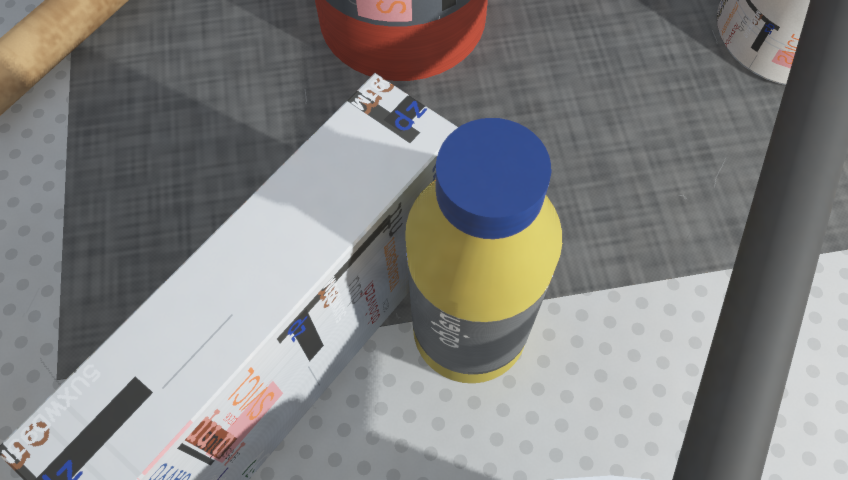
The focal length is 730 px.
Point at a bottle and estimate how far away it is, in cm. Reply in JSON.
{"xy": [481, 250], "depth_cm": 20.1}
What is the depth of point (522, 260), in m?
0.21
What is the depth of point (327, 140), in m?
0.24
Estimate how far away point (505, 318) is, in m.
0.23
